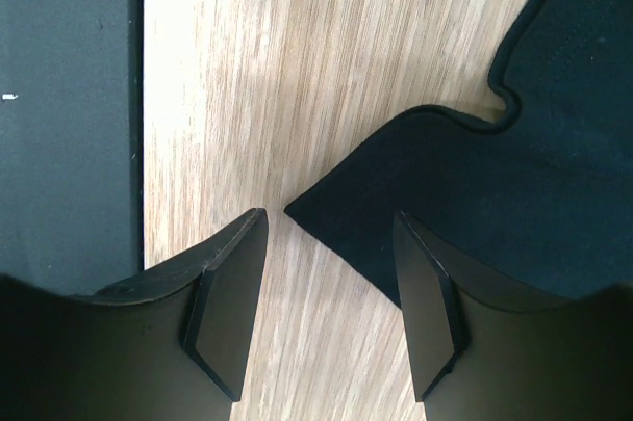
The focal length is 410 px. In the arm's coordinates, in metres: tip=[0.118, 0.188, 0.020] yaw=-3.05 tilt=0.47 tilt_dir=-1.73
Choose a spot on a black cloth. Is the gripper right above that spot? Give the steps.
Black cloth: at (549, 192)
Spot straight below the gripper: (324, 206)
Error right in the picture ~ 0.094 m
Error up in the picture ~ 0.001 m
Picture right, in the arm's axes = (cos(yaw), sin(yaw)) = (cos(-3.05), sin(-3.05)) = (-0.996, -0.091)
Picture up, in the arm's axes = (-sin(yaw), cos(yaw)) = (0.091, -0.996)
Move = error right * picture right + error up * picture up = 0.094 * (-0.996, -0.091) + 0.001 * (0.091, -0.996) = (-0.094, -0.010) m
Goal = tip + move = (0.118, 0.188) + (-0.094, -0.010) = (0.024, 0.178) m
Distance to move = sqrt((-0.094)**2 + (-0.010)**2) = 0.095 m
Lined up (within 0.02 m)? 0.095 >= 0.02, so no
